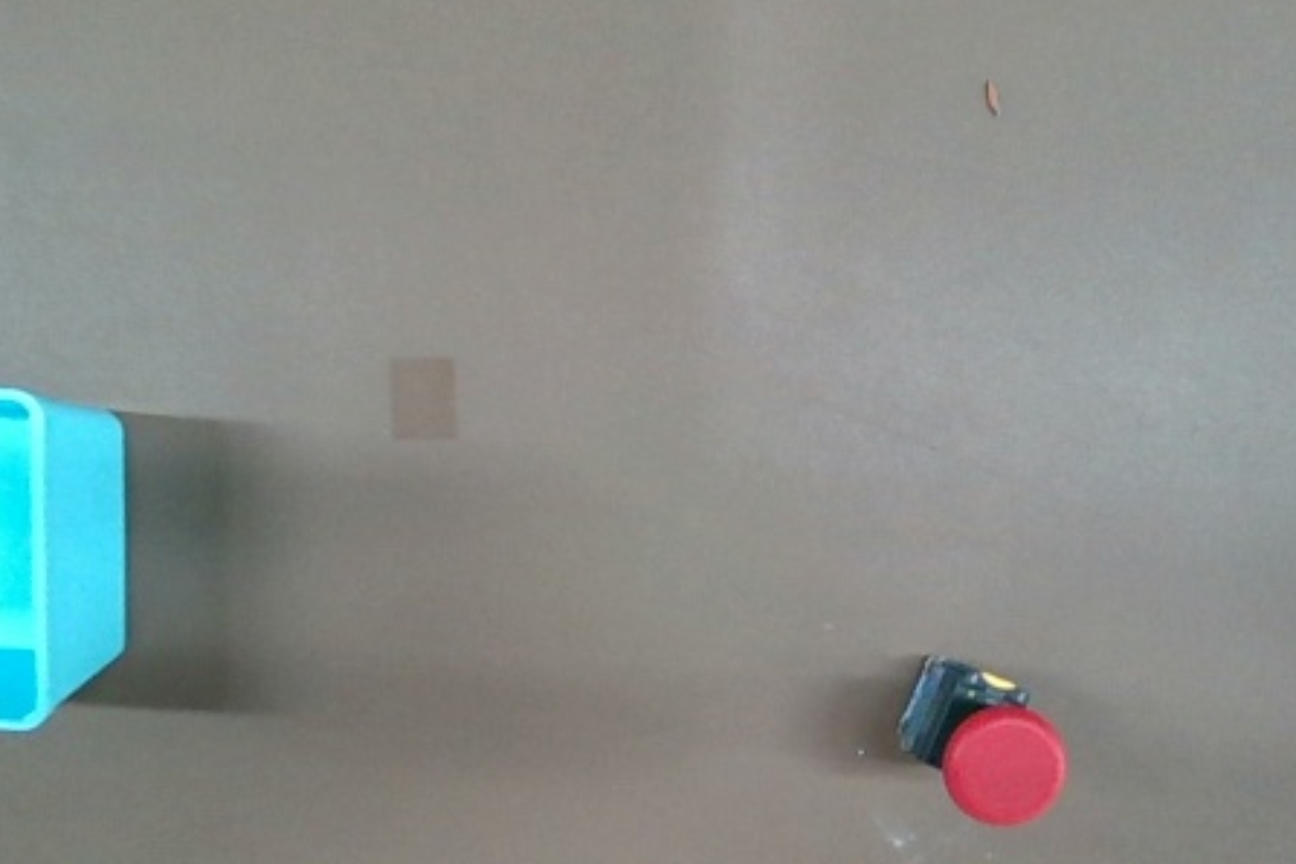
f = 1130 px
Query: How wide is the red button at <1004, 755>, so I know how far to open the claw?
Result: approximately 1.5 inches
